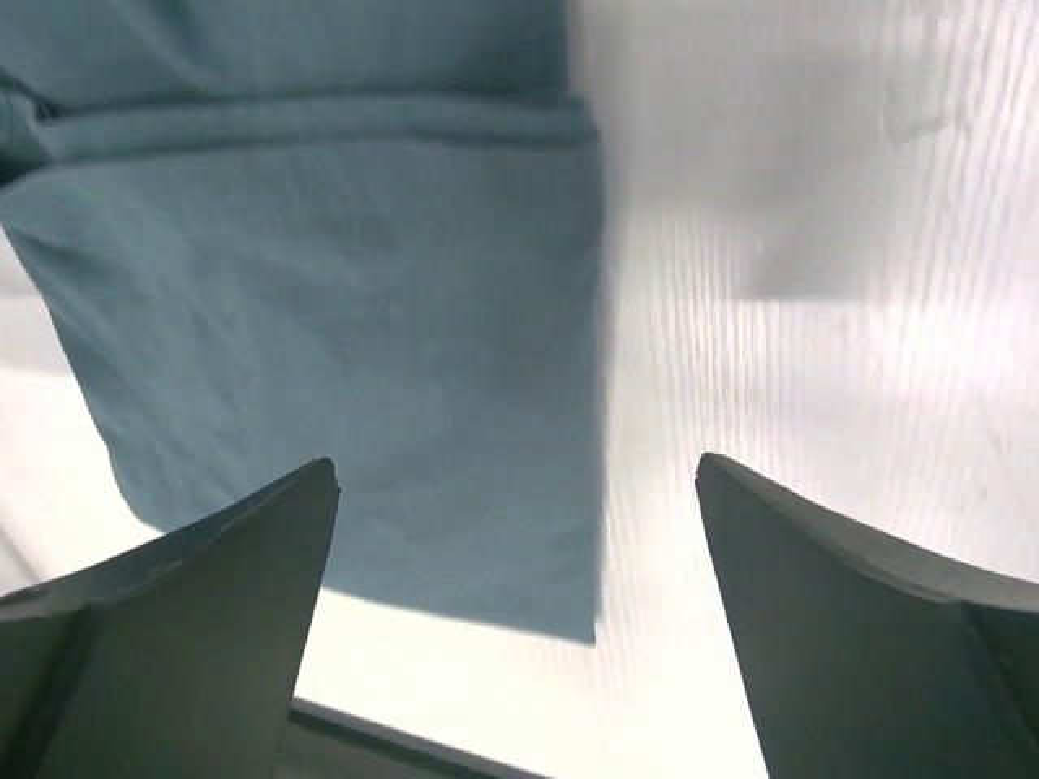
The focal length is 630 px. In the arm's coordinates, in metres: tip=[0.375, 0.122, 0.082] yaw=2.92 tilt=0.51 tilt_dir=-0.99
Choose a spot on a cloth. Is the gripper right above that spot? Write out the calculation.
Cloth: at (319, 250)
Spot straight below the gripper: (601, 342)
Offset right in the image ≈ -0.099 m
Offset up in the image ≈ 0.023 m
Image right, in the arm's axes = (cos(yaw), sin(yaw)) = (cos(2.92), sin(2.92)) = (-0.976, 0.220)
Image up, in the arm's axes = (-sin(yaw), cos(yaw)) = (-0.220, -0.976)
Move = offset right × image right + offset up × image up = -0.099 × (-0.976, 0.220) + 0.023 × (-0.220, -0.976) = (0.092, -0.044) m
Goal = tip + move = (0.375, 0.122) + (0.092, -0.044) = (0.467, 0.078) m
Distance to move = √(0.092² + (-0.044)²) = 0.102 m
Lined up (within 0.02 m)? 0.102 ≥ 0.02, so no
